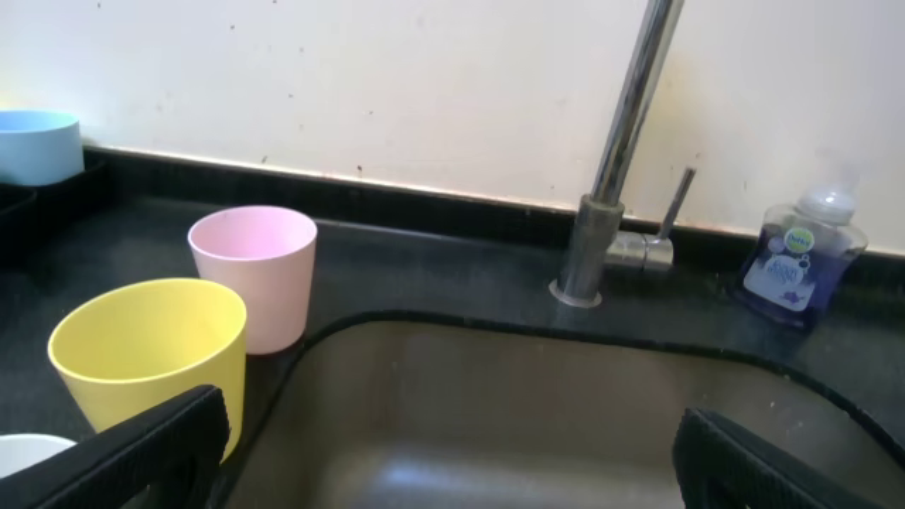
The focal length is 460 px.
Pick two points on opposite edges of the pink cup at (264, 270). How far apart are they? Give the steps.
Actual size ≈ 9.4 cm
Endpoints: (243, 207), (289, 345)
Size in the image = √((289 − 243)² + (345 − 207)²) = 145 px
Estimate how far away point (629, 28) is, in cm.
37.8
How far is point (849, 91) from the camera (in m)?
0.390
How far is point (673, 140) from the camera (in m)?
0.415
